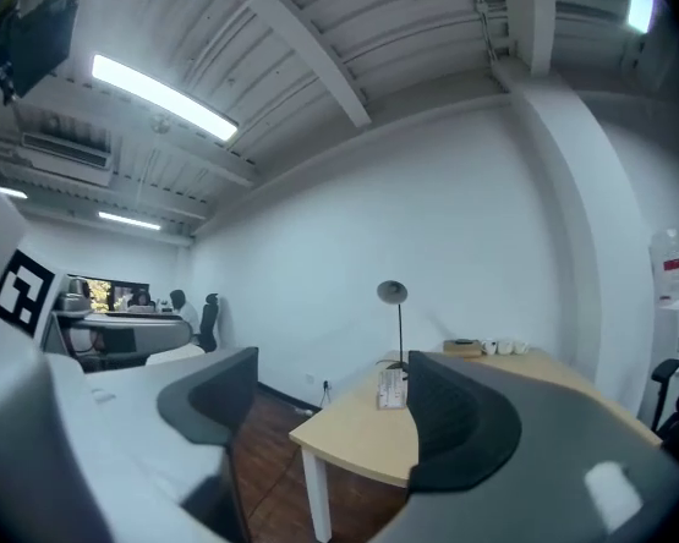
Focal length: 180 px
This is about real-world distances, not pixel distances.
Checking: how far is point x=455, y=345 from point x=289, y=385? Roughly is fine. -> 1.6 m
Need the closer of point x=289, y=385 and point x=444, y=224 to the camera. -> point x=444, y=224
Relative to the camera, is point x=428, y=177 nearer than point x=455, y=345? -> no
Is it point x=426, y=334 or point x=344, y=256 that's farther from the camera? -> point x=344, y=256
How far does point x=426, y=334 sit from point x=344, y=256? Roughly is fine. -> 0.9 m
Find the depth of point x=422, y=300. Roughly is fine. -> 1.2 m
